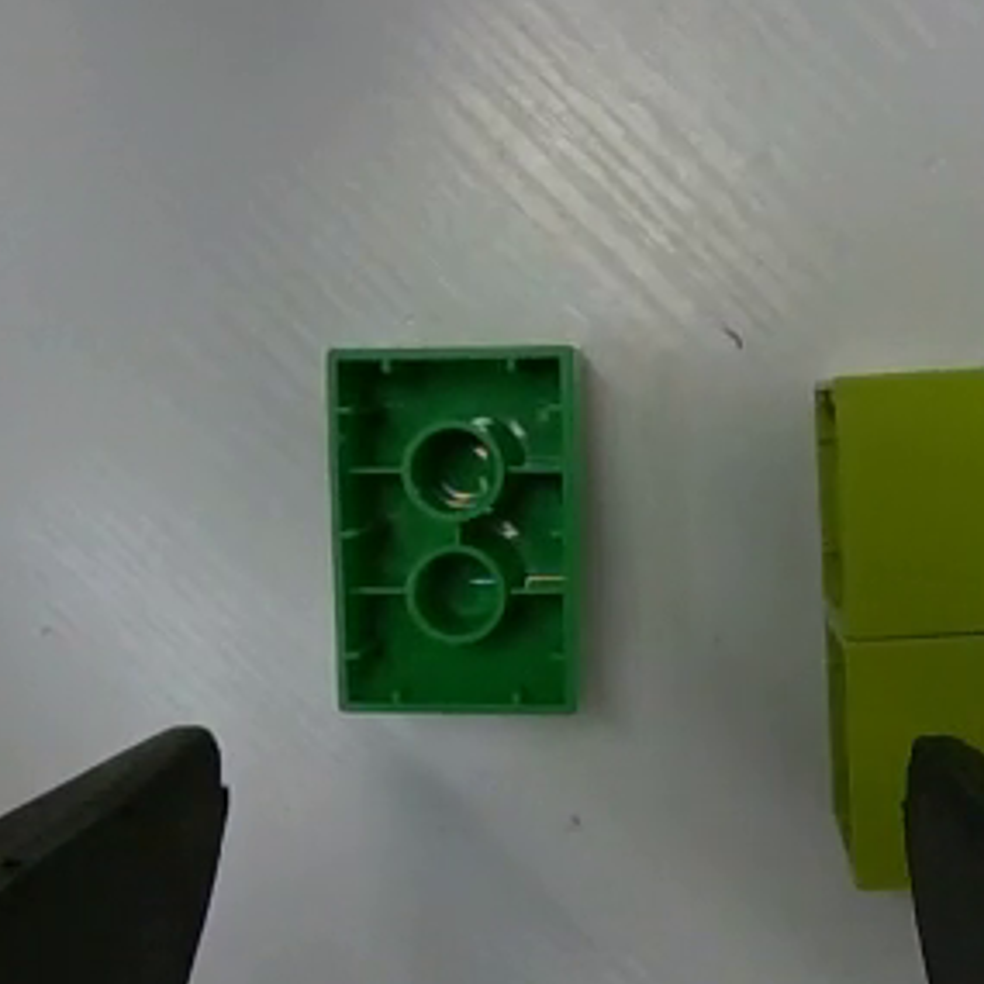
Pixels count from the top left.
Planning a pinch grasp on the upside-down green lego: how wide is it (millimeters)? 32 mm.
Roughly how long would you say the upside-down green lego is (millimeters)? 47 mm.
